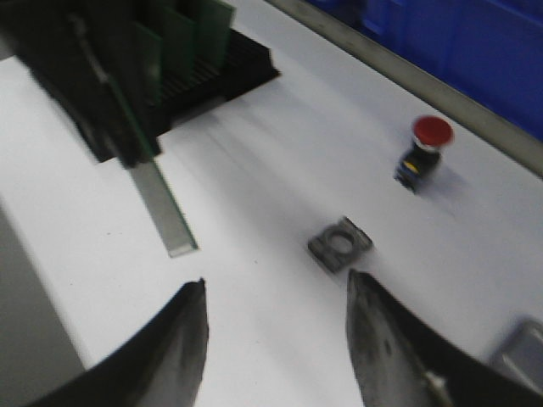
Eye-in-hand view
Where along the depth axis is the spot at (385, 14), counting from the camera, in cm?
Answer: 53.4 cm
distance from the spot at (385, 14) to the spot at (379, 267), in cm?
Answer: 32.8 cm
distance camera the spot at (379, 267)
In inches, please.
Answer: 15.9 in
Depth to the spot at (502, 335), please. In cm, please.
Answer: 36.4 cm
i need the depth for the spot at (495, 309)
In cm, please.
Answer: 38.2 cm
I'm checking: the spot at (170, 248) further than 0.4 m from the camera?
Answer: No
